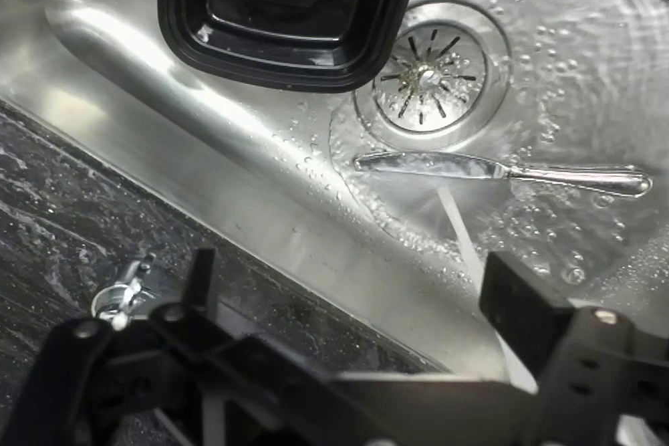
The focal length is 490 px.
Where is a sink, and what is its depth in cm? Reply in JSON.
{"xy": [210, 185], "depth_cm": 32.6}
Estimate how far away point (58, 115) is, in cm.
28.3
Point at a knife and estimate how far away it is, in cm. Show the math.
Location: (430, 162)
Endpoints: (353, 161), (651, 183)
Apparent size = sqrt((651 - 353)^2 + (183 - 161)^2) = 299 px
True size ≈ 23.0 cm
Distance from the camera = focal length * true size / apparent size = 490 * 23.0 / 299 = 37.7 cm
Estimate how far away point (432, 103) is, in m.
0.37
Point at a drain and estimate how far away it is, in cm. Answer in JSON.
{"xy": [430, 75], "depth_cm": 36.4}
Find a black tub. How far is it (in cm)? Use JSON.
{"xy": [263, 72], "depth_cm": 32.2}
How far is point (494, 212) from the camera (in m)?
0.41
